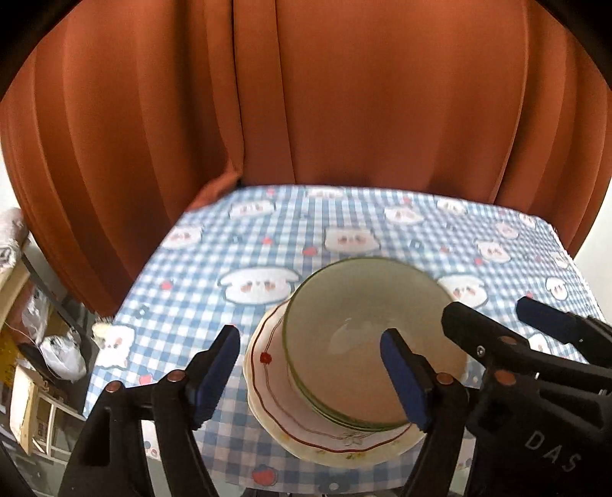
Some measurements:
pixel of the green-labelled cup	Not visible.
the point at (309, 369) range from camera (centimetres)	13.2
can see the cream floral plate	Yes.
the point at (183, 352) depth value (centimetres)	25.5
